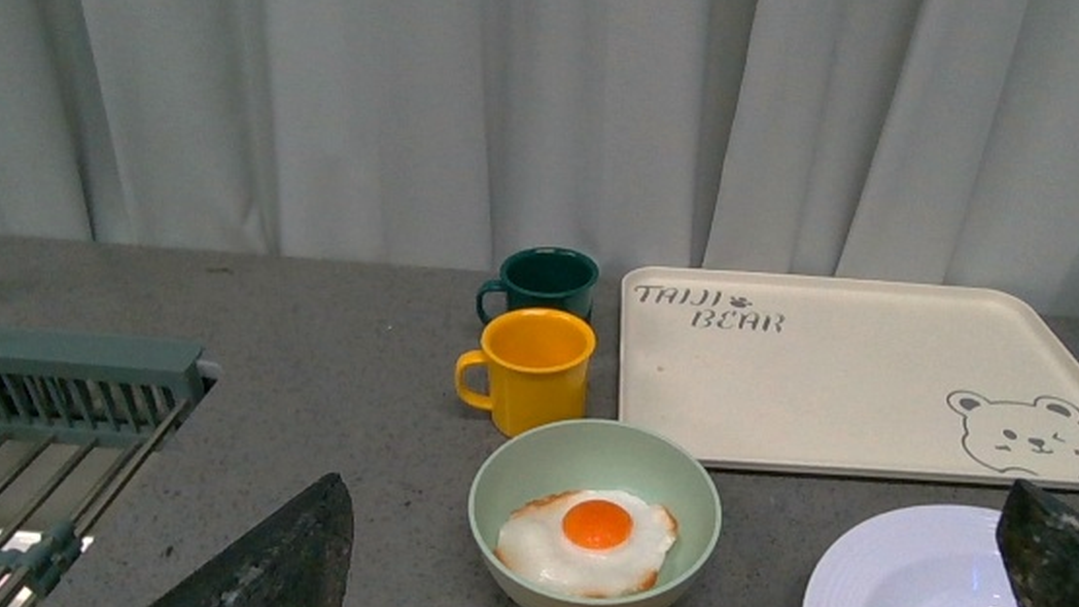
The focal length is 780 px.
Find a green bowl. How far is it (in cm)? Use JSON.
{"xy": [584, 452], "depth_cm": 46.6}
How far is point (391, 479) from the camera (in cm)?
49.9
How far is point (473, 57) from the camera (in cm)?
63.8
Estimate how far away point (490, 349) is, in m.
0.514
